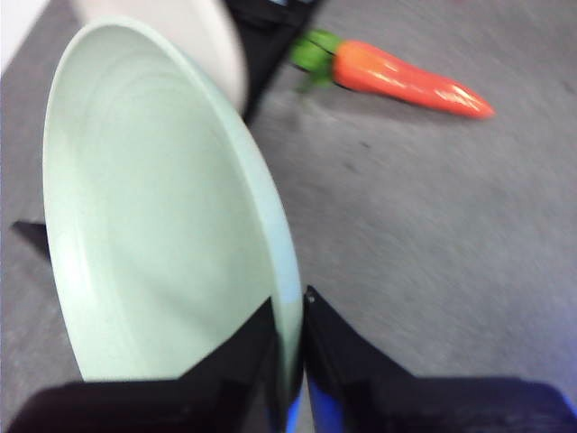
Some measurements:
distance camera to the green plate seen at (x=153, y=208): 204mm
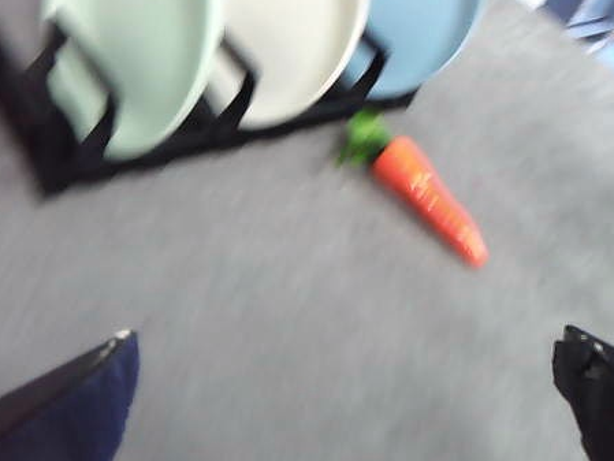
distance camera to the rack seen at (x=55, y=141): 466mm
